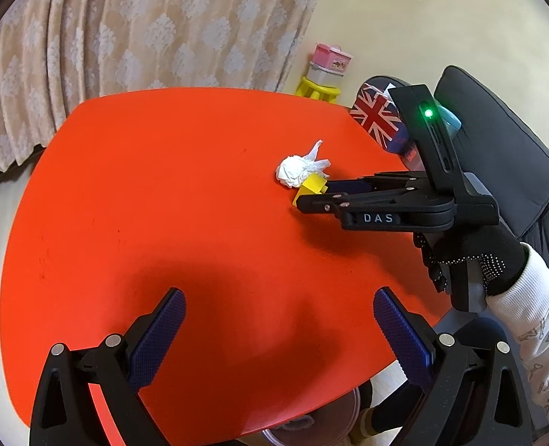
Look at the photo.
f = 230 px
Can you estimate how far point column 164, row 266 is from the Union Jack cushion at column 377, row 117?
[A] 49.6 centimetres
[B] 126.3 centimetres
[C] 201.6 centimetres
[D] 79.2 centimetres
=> [A] 49.6 centimetres
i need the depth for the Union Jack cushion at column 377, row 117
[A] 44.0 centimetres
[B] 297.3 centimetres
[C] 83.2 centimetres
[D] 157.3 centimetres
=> [A] 44.0 centimetres
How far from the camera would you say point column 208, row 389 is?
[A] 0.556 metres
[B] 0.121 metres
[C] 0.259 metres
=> [B] 0.121 metres
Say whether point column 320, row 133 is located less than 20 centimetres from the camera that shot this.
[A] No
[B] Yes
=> [A] No
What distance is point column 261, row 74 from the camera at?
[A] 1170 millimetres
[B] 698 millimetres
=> [A] 1170 millimetres
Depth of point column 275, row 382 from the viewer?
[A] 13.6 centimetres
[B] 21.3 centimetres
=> [A] 13.6 centimetres
